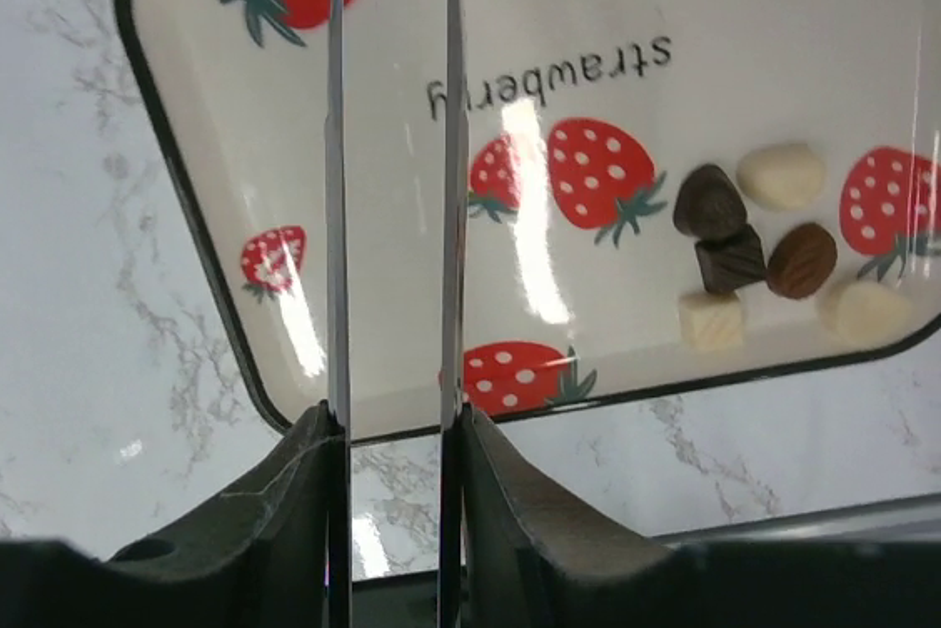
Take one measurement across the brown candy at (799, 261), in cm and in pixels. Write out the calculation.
Physical span ≈ 2.7 cm
Opposite edges: (780, 242), (823, 284)
Span in the image = sqrt((823 - 780)^2 + (284 - 242)^2) = 60 px
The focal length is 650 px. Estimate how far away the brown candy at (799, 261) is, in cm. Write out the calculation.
Distance = focal length * physical span / span in the image = 650 * 2.7 / 60 = 29.3 cm
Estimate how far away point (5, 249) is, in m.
0.345
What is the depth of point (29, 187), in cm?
33.1
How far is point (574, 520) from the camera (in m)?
0.084
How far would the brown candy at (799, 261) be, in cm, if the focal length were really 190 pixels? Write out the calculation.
Distance = focal length * physical span / span in the image = 190 * 2.7 / 60 = 8.6 cm
